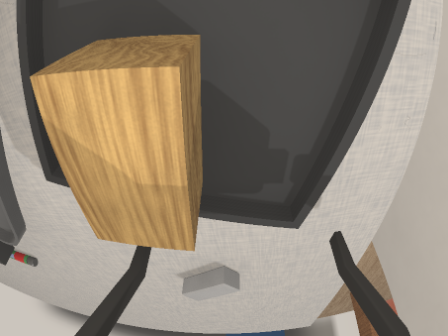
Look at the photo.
Input: Tell me the sideways distance I'd have to cover to line up with the block located at (x=130, y=136).
Output: 3.3 centimetres to the left
Input: In this image, is the tray located at (x=253, y=17) less than 20 centimetres from the tips of the fingers?
Output: yes
Input: how far ahead of the gripper tips is the block located at (x=211, y=283) along its axis
Output: approximately 0.5 centimetres
Input: Still short of pixel (x=265, y=18) after the jaws advance 4 centimetres straight ahead?
Output: no
Input: Figure out whether the block located at (x=211, y=283) lies left or right of the hand.
Output: left
